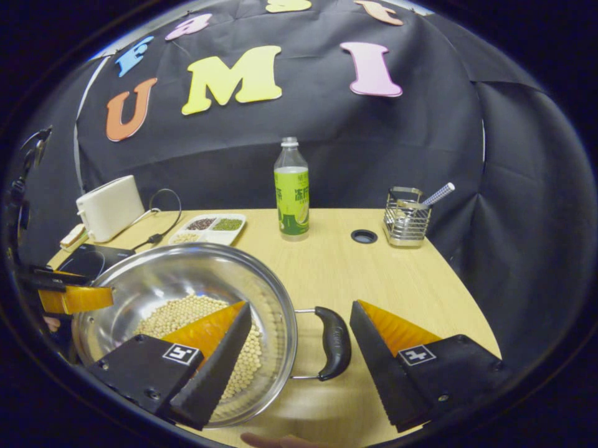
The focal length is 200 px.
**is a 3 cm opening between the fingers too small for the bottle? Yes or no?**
yes

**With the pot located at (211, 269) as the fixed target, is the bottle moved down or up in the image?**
down

